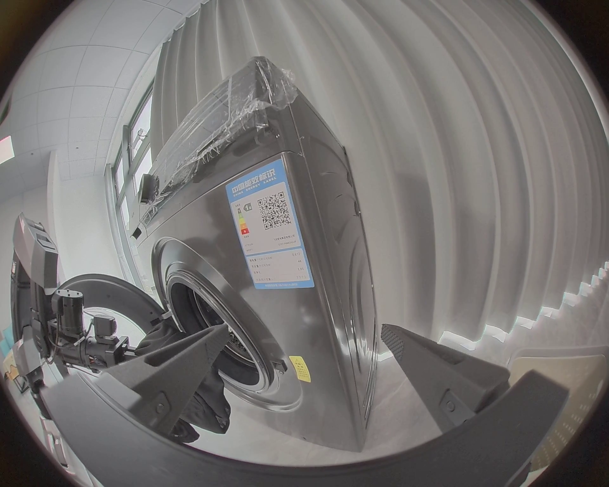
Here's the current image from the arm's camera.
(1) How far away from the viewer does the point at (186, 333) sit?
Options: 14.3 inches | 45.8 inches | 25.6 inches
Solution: 14.3 inches
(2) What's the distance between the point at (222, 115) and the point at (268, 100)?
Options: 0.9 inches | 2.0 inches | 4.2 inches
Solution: 2.0 inches
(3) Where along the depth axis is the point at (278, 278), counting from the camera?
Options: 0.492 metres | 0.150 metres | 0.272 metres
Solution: 0.150 metres
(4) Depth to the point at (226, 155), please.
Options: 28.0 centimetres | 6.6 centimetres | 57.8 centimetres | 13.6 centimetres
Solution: 13.6 centimetres
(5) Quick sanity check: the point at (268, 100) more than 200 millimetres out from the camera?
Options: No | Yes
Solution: No
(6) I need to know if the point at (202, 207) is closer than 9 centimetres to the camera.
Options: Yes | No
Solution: No
